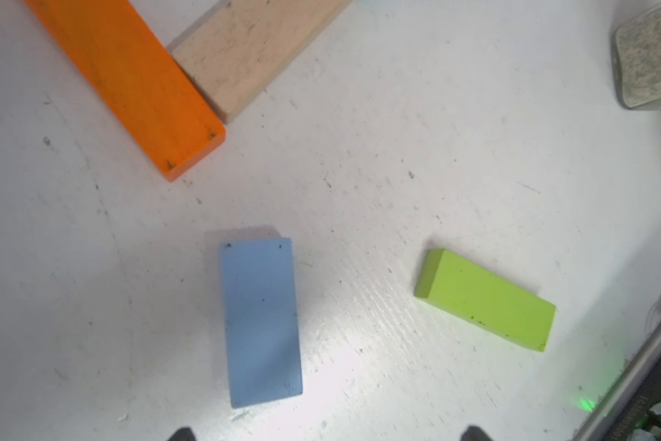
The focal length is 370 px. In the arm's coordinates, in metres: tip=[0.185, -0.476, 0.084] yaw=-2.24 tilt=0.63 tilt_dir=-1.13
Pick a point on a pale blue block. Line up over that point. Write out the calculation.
Pale blue block: at (259, 322)
Going straight down, the gripper lands at: (266, 371)
Offset right in the image ≈ -0.003 m
Offset up in the image ≈ 0.018 m
Image right, in the arm's axes = (cos(yaw), sin(yaw)) = (cos(-2.24), sin(-2.24)) = (-0.620, -0.784)
Image up, in the arm's axes = (-sin(yaw), cos(yaw)) = (0.784, -0.620)
Move = offset right × image right + offset up × image up = -0.003 × (-0.620, -0.784) + 0.018 × (0.784, -0.620) = (0.016, -0.009) m
Target = tip + move = (0.185, -0.476) + (0.016, -0.009) = (0.201, -0.485) m
Distance to move = √(0.016² + (-0.009)²) = 0.018 m
Lined up before moving (within 0.02 m)? 0.018 < 0.02, so yes
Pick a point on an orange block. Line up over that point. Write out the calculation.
Orange block: at (101, 42)
Going straight down, the gripper lands at: (266, 371)
Offset right in the image ≈ -0.062 m
Offset up in the image ≈ 0.112 m
Image right, in the arm's axes = (cos(yaw), sin(yaw)) = (cos(-2.24), sin(-2.24)) = (-0.620, -0.784)
Image up, in the arm's axes = (-sin(yaw), cos(yaw)) = (0.784, -0.620)
Move = offset right × image right + offset up × image up = -0.062 × (-0.620, -0.784) + 0.112 × (0.784, -0.620) = (0.126, -0.021) m
Target = tip + move = (0.185, -0.476) + (0.126, -0.021) = (0.311, -0.497) m
Distance to move = √(0.126² + (-0.021)²) = 0.128 m
Lined up before moving (within 0.02 m)? 0.128 ≥ 0.02, so no
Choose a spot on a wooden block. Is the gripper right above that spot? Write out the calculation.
Wooden block: at (268, 19)
Going straight down, the gripper lands at: (266, 371)
Offset right in the image ≈ -0.001 m
Offset up in the image ≈ 0.134 m
Image right, in the arm's axes = (cos(yaw), sin(yaw)) = (cos(-2.24), sin(-2.24)) = (-0.620, -0.784)
Image up, in the arm's axes = (-sin(yaw), cos(yaw)) = (0.784, -0.620)
Move = offset right × image right + offset up × image up = -0.001 × (-0.620, -0.784) + 0.134 × (0.784, -0.620) = (0.106, -0.082) m
Target = tip + move = (0.185, -0.476) + (0.106, -0.082) = (0.291, -0.558) m
Distance to move = √(0.106² + (-0.082)²) = 0.134 m
Lined up (within 0.02 m)? 0.134 ≥ 0.02, so no
